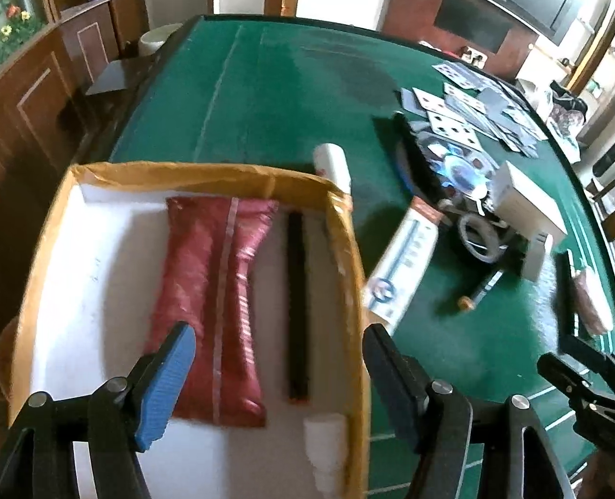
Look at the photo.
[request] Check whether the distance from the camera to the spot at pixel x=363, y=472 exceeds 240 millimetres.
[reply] No.
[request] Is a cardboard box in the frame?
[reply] Yes.
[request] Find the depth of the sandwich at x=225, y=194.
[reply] No sandwich in this image.
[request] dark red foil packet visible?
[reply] Yes.
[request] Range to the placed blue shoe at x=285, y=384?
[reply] Can't see any placed blue shoe.
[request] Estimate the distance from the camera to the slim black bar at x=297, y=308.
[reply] 204 millimetres.
